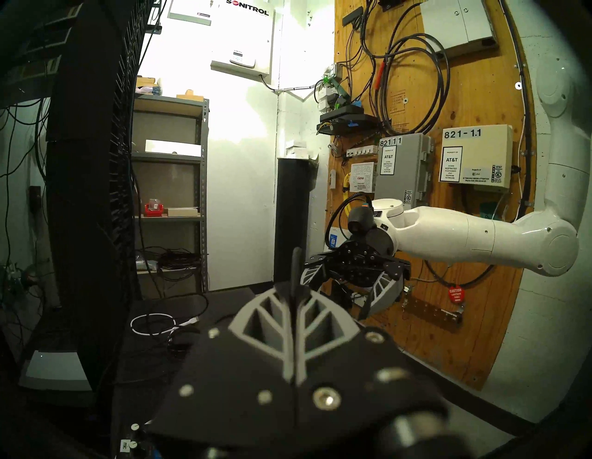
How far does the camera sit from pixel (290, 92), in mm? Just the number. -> 1886
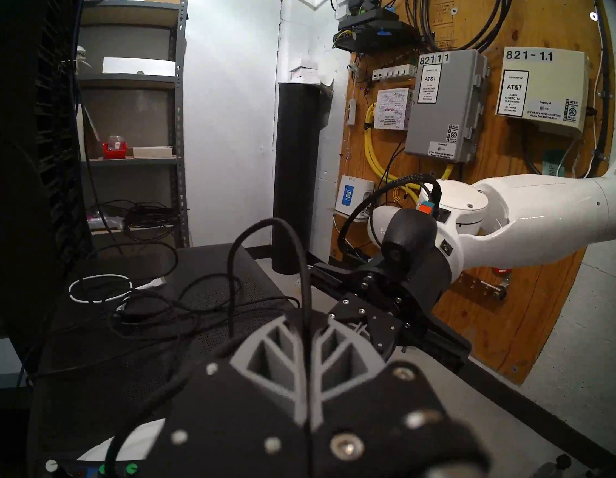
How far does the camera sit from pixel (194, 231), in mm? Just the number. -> 1749
